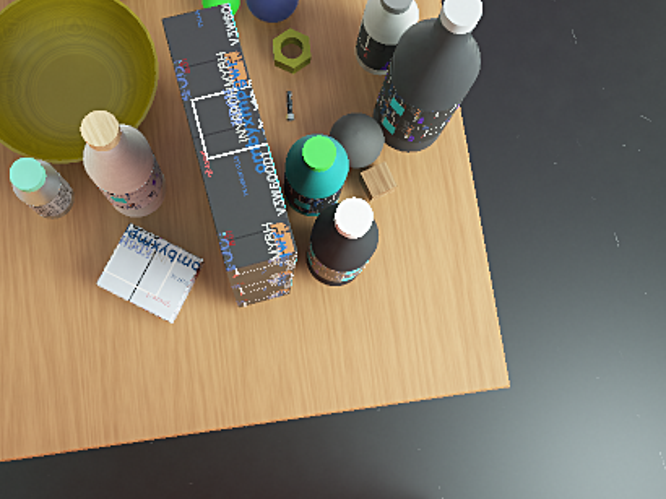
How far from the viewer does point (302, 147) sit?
0.890 m

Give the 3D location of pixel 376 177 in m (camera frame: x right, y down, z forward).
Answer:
(0.044, -0.073, 0.993)

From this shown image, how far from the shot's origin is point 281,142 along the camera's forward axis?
1021mm

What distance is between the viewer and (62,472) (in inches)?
61.27

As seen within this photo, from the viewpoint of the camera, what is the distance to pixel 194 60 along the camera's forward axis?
72.9cm

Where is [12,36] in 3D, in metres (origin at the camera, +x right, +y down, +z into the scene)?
(-0.331, -0.219, 0.989)

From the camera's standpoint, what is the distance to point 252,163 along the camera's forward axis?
28.33 inches

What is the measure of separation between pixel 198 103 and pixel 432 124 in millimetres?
280

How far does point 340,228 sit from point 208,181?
0.392 ft

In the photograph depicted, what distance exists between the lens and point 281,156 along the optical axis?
101.9 centimetres

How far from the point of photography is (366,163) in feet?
3.238

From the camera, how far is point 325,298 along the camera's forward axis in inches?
39.35

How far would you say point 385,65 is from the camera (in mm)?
1009

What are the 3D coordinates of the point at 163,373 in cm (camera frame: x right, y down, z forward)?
(-16.9, 12.2, 97.8)
